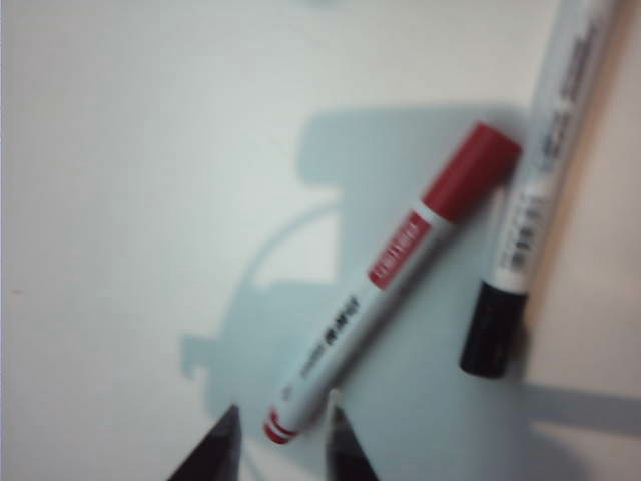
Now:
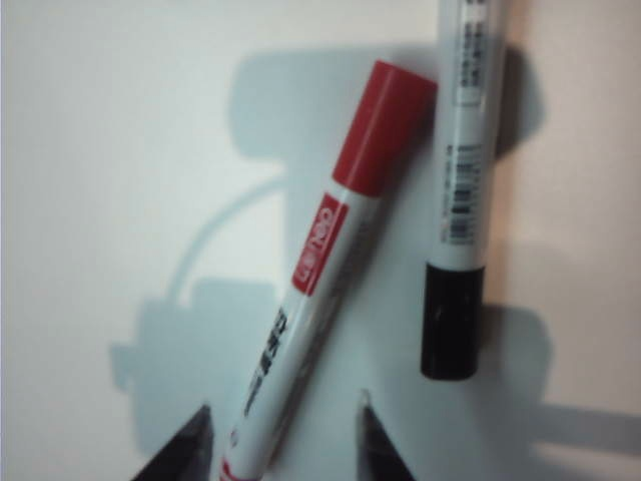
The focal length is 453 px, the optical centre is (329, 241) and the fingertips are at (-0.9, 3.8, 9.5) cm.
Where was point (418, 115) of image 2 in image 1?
[502, 169]
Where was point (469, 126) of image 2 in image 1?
[542, 185]
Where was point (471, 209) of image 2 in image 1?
[530, 247]
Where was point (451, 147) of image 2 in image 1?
[524, 197]
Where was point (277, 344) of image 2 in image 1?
[345, 323]
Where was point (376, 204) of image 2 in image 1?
[451, 229]
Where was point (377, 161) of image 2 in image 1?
[461, 196]
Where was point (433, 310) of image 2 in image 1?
[480, 319]
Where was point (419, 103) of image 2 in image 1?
[505, 160]
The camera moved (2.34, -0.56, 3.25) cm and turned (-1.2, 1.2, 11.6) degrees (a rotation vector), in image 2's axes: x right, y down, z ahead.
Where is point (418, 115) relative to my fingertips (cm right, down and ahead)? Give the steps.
In image 1: (502, 169)
Lens distortion: small
Without the rotation = (502, 169) rotated by (1.2, -1.2, -11.6) degrees = (473, 128)
Parallax in x = 473 − 418 = 55 px
Pixels from centre = 473 − 329 = 144 px
Depth = (focal length × move right − pixels from centre × move ahead) ÷ parallax = (453 × 2.34 − 144 × 3.25) ÷ 55 = (1060.02 − 468) ÷ 55 = 592.02 ÷ 55 = 10.8 cm
Right of the camera = (x − centre x) × depth ÷ focal length = (418 − 329) × 10.8 ÷ 453 = 2.1 cm
Down from the camera = (y − centre y) × depth ÷ focal length = (115 − 241) × 10.8 ÷ 453 = -3.0 cm
Offset = (right, down, depth) − fingertips = (2.1, -3.0, 10.8) − (-0.9, 3.8, 9.5) = (3.0, -6.8, 1.3) cm
Would closing now pinch that exact spot? no
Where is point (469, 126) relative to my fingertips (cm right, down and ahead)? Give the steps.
In image 1: (542, 185)
Lens distortion: small
Without the rotation = (542, 185) rotated by (1.2, -1.2, -11.6) degrees = (515, 135)
Parallax in x = 515 − 469 = 46 px
Pixels from centre = 515 − 329 = 186 px
Depth = (focal length × move right − pixels from centre × move ahead) ÷ parallax = (453 × 2.34 − 186 × 3.25) ÷ 46 = (1060.02 − 604.5) ÷ 46 = 455.52 ÷ 46 = 9.9 cm
Right of the camera = (x − centre x) × depth ÷ focal length = (469 − 329) × 9.9 ÷ 453 = 3.1 cm
Down from the camera = (y − centre y) × depth ÷ focal length = (126 − 241) × 9.9 ÷ 453 = -2.5 cm
Offset = (right, down, depth) − fingertips = (3.1, -2.5, 9.9) − (-0.9, 3.8, 9.5) = (4.0, -6.3, 0.4) cm
Would closing now pinch that exact spot? no
